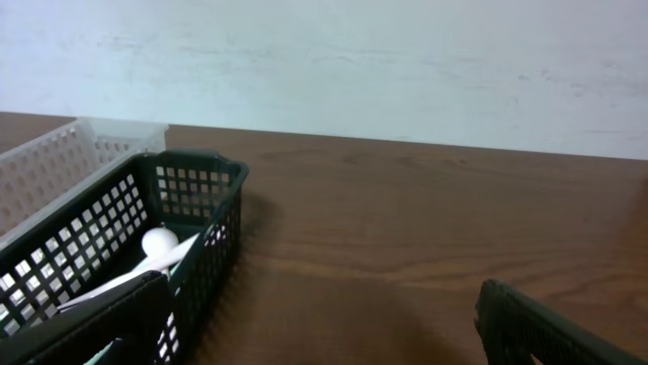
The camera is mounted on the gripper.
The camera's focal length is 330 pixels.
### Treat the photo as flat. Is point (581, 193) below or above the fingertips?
Above.

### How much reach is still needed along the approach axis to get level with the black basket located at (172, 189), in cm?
25.2 cm.

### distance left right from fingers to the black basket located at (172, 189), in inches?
Left 6.5 in.

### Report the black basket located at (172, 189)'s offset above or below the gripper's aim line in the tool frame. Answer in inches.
Down 3.4 in.

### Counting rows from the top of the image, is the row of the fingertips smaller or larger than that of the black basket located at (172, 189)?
Larger.

